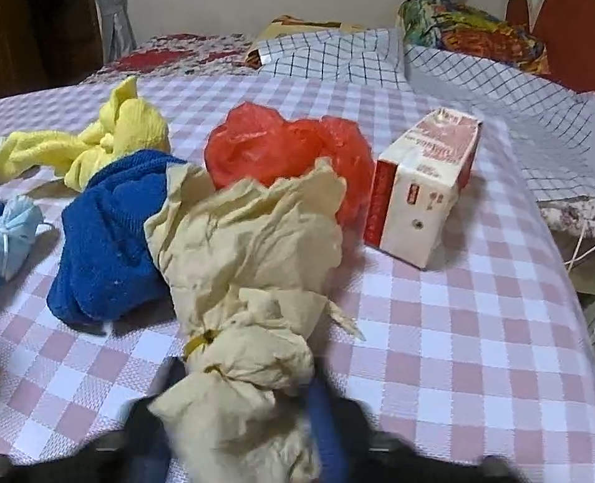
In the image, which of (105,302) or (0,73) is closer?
(105,302)

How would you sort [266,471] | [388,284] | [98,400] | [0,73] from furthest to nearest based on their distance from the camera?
1. [0,73]
2. [388,284]
3. [98,400]
4. [266,471]

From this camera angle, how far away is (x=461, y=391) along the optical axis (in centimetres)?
12.9

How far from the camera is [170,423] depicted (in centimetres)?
8.2

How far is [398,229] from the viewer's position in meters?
0.174

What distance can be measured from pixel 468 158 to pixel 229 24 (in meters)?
2.147

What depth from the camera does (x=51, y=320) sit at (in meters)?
0.143

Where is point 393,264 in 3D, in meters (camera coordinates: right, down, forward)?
(0.047, 0.011, 0.181)

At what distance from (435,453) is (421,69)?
57.28 inches

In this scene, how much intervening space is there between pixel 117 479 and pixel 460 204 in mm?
228

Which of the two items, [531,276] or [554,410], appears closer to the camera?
[554,410]

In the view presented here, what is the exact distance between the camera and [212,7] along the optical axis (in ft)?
6.040

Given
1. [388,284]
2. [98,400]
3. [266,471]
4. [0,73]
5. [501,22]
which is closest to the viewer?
[266,471]

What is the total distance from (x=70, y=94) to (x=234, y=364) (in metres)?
0.468

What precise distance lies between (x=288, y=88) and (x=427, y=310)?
294 millimetres

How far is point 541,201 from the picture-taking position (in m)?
0.688

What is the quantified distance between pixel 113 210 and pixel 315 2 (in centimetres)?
213.5

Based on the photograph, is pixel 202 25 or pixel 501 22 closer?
pixel 501 22

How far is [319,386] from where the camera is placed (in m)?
0.097

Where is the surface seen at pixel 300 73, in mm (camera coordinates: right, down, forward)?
(21, -499, 1053)

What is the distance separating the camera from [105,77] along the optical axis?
1258mm

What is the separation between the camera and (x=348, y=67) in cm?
102.8

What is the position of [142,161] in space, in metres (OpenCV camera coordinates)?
(-0.073, -0.040, 0.168)
